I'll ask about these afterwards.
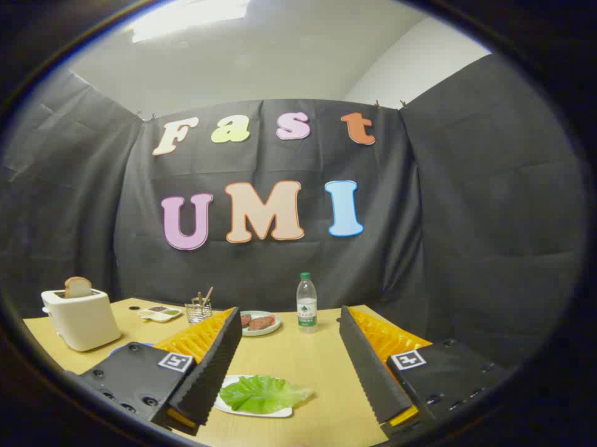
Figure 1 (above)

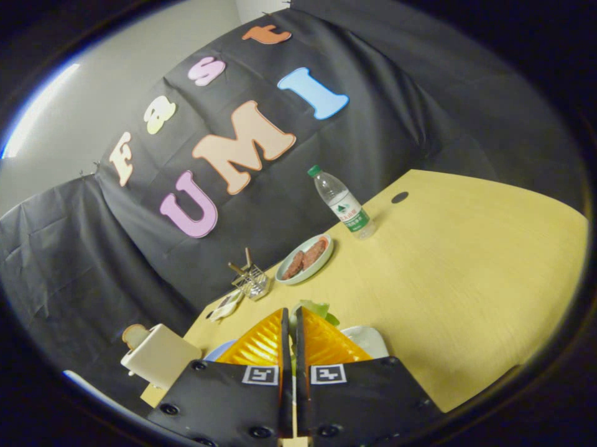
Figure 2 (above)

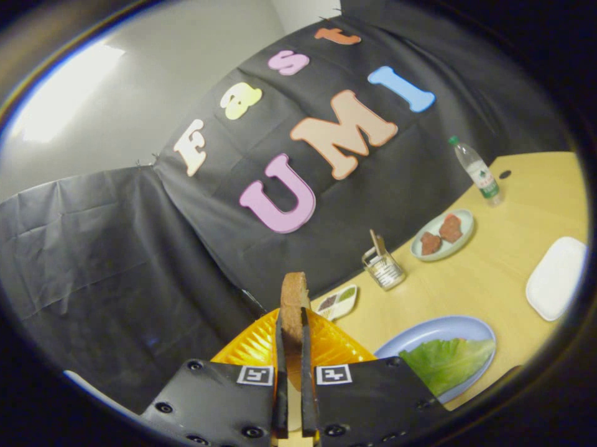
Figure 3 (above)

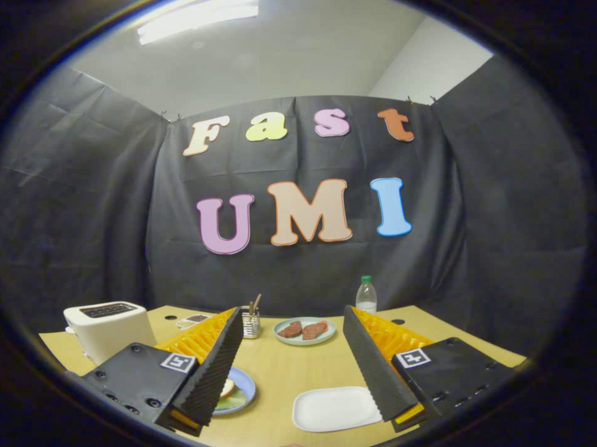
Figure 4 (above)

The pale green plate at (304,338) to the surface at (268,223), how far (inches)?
23.4 inches.

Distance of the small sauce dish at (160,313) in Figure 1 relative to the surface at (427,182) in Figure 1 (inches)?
58.5 inches.

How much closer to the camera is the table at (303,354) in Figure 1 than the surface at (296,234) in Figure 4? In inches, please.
19.4 inches.

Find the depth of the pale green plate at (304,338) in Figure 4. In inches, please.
20.2 inches.

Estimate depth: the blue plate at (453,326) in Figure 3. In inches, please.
7.7 inches.

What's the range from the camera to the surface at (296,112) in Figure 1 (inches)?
42.7 inches.

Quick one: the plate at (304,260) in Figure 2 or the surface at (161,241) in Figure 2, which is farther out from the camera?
The surface at (161,241) in Figure 2.

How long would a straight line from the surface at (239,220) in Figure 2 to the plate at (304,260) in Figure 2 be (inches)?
16.8 inches.

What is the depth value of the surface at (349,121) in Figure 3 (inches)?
28.8 inches.

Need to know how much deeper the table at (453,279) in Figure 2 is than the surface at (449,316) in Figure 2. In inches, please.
1.6 inches.

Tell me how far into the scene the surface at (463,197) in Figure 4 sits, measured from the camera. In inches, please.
32.8 inches.

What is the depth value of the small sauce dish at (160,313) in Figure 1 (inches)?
24.2 inches.

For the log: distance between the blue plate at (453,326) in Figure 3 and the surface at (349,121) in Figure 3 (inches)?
33.5 inches.

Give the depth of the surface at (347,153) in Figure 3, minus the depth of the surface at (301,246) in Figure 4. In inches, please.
-5.4 inches.

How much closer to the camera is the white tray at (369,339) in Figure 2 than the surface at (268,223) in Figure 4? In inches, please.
28.8 inches.

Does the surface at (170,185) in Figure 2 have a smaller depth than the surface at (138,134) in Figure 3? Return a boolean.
True

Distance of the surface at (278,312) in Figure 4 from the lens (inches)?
33.5 inches.

